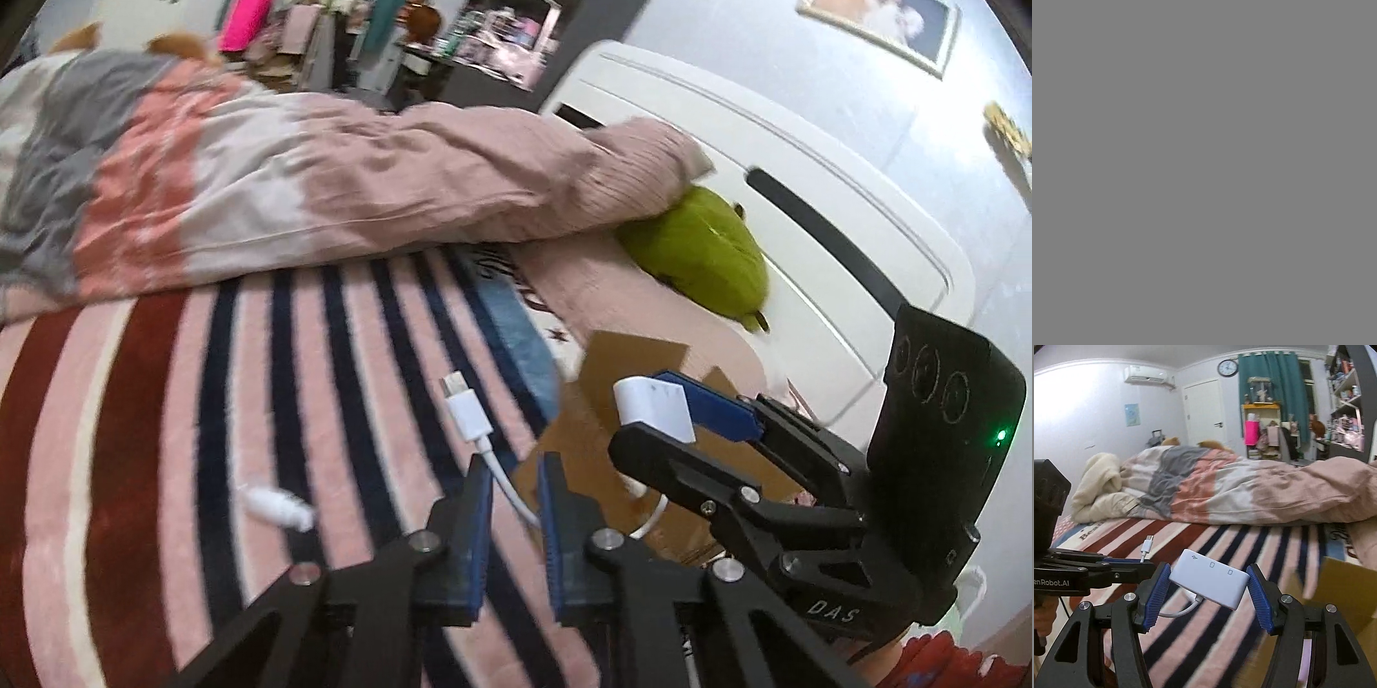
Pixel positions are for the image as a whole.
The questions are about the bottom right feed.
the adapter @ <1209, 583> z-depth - 0.1 m
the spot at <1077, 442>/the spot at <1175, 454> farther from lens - the spot at <1077, 442>
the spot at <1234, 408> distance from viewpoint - 2.5 m
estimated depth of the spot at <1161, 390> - 2.4 m
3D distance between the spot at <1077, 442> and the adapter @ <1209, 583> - 2.4 m
